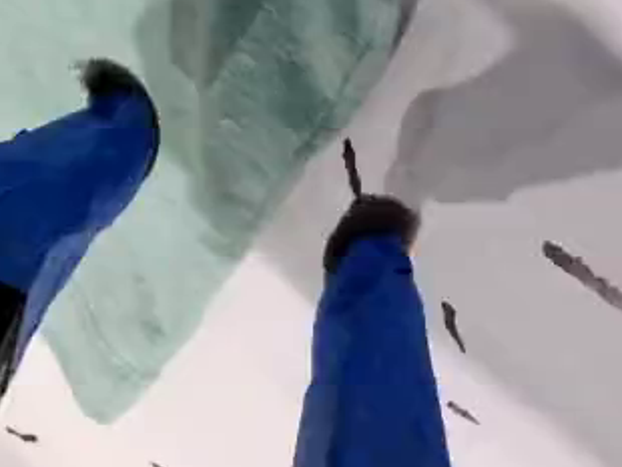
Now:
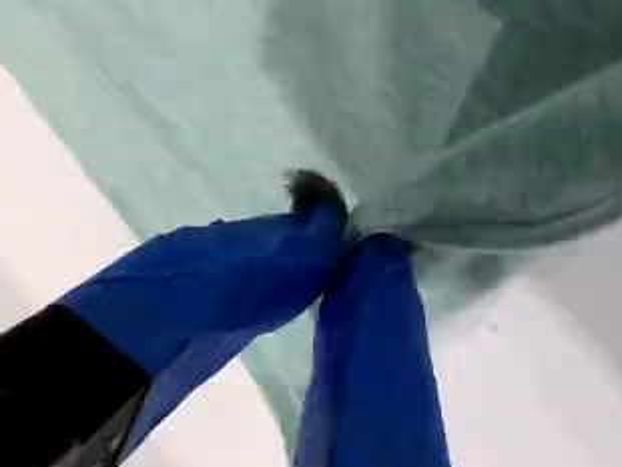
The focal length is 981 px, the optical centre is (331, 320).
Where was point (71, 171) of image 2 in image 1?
out of view
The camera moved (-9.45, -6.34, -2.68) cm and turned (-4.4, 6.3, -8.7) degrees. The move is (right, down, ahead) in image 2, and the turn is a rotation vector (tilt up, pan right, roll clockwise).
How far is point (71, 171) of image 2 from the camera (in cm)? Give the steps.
Same point in image 1: out of view, so can't triangulate
Depth ≈ 27.0 cm
